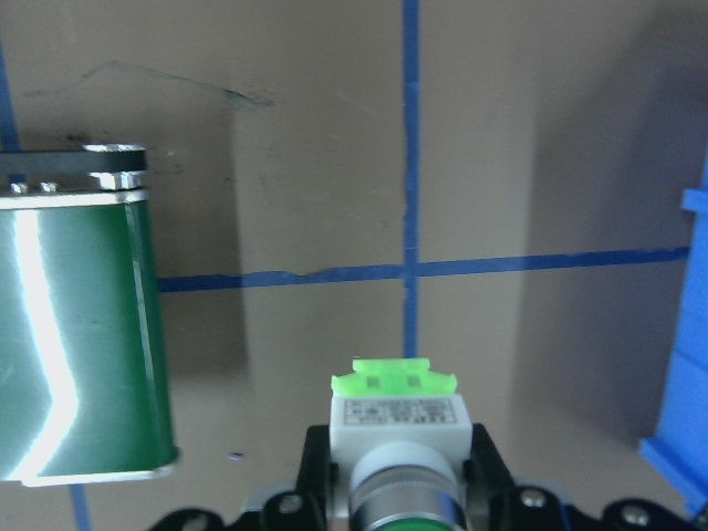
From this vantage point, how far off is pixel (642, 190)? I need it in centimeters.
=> 34.4 centimeters
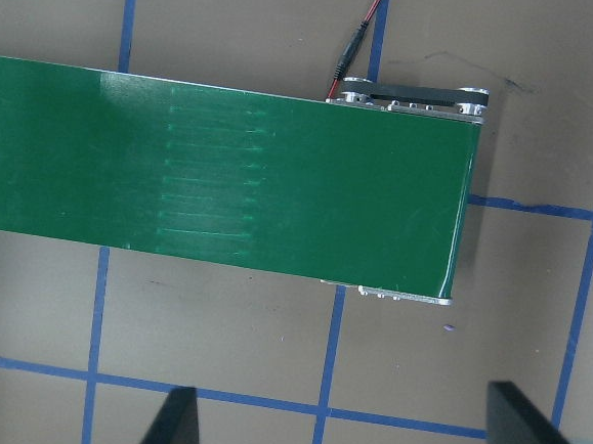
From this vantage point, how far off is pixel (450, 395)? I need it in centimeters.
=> 48.3 centimeters
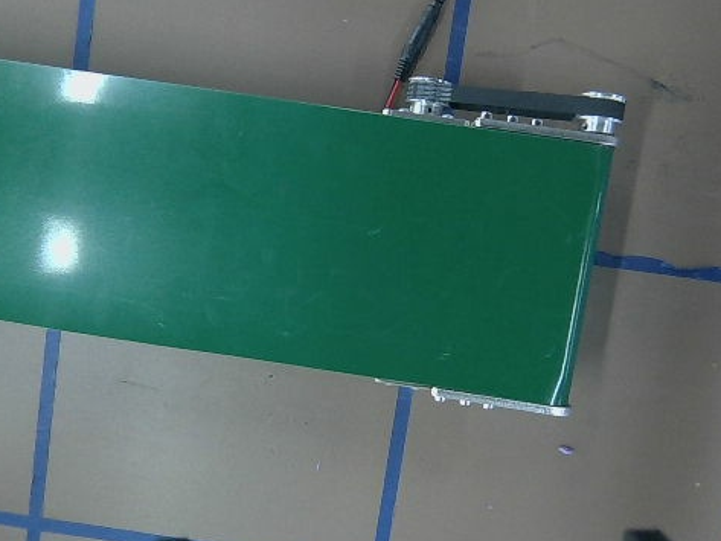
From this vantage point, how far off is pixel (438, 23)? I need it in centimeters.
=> 45.4 centimeters
